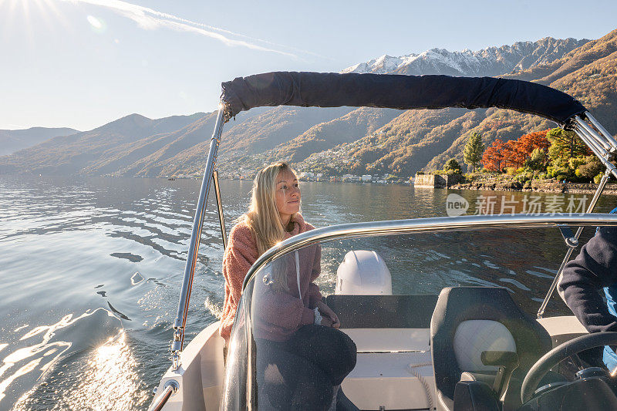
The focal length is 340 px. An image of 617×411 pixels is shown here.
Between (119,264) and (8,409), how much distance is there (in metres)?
5.72

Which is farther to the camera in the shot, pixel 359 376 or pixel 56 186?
pixel 56 186

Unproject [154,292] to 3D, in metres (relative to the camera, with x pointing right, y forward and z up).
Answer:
(-3.31, 7.27, -1.87)

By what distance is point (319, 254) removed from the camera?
1.01 meters

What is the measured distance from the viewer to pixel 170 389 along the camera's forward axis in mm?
1421

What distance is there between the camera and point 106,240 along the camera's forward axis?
12.2m

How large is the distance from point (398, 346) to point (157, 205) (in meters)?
26.7

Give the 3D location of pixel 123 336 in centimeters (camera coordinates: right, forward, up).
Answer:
(-289, 529, -205)

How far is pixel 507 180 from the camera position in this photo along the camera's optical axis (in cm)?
4881

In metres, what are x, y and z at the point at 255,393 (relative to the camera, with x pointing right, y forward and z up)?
(-0.15, 0.93, -0.52)

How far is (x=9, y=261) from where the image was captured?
29.4 ft

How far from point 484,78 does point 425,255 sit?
2.30m

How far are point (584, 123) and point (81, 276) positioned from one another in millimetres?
9533

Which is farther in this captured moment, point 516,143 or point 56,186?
point 516,143

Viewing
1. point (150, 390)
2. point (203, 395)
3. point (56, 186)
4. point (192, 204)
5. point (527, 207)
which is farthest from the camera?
point (56, 186)

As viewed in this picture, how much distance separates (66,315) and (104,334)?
3.59 feet

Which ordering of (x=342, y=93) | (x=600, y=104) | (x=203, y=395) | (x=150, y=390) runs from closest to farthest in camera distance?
(x=203, y=395), (x=342, y=93), (x=150, y=390), (x=600, y=104)

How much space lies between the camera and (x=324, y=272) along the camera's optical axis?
3.45 feet

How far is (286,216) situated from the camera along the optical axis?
2352 millimetres

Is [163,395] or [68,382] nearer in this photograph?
[163,395]

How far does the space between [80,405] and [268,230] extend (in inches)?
138

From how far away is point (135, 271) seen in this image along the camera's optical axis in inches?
341

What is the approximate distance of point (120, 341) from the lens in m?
5.15
